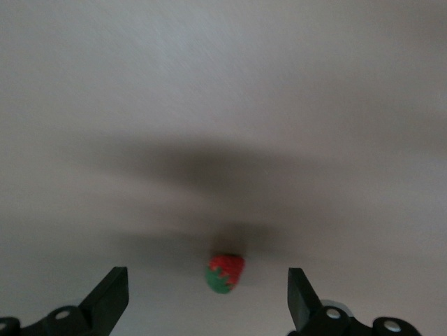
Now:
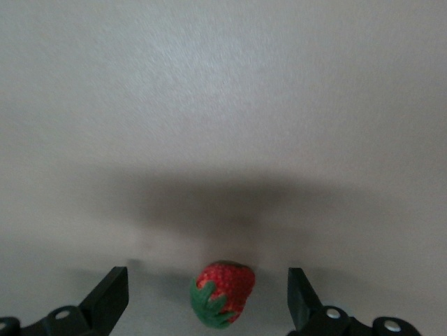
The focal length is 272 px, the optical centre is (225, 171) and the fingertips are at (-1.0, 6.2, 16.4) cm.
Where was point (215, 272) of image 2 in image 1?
[221, 262]
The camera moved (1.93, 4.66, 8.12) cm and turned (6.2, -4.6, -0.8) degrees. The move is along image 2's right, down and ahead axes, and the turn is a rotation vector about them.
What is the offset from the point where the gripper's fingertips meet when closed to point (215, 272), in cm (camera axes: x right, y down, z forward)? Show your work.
Match in image 1: (221, 262)
Lens distortion: small
Without the rotation = (221, 262) rotated by (-6.2, 4.6, 0.8) degrees = (242, 296)
Parallax in x = 242 − 215 = 27 px
Pixels from centre = 242 − 225 = 17 px
Depth = (focal length × move right − pixels from centre × move ahead) ÷ parallax = (272 × 1.93 − 17 × 8.12) ÷ 27 = (524.96 − 138.04) ÷ 27 = 386.92 ÷ 27 = 14.3 cm
Right of the camera = (x − centre x) × depth ÷ focal length = (215 − 225) × 14.3 ÷ 272 = -0.5 cm
Down from the camera = (y − centre y) × depth ÷ focal length = (272 − 171) × 14.3 ÷ 272 = 5.3 cm
Offset = (right, down, depth) − fingertips = (-0.5, 5.3, 14.3) − (-1.0, 6.2, 16.4) = (0.5, -0.9, -2.1) cm
Would closing now pinch that exact spot? maybe
